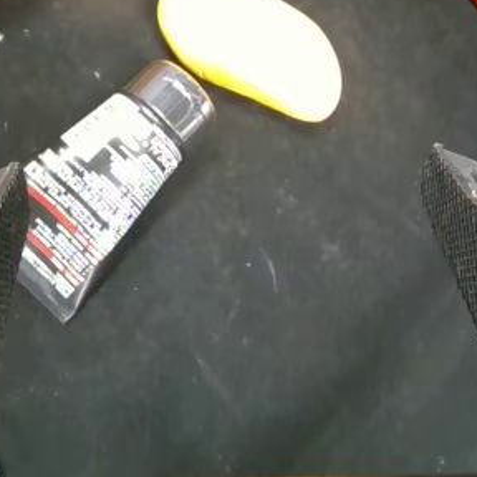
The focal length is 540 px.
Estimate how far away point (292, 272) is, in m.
0.305
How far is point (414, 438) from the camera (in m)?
0.297
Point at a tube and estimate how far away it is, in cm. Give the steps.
Location: (98, 176)
Edge pixels: (20, 282), (175, 66)
Span in the image = sqrt((175 - 20)**2 + (282 - 66)**2) = 266 px
Actual span ~ 13.1 cm
Depth = focal length * actual span / span in the image = 540 * 13.1 / 266 = 26.6 cm
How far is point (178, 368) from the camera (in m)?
0.268
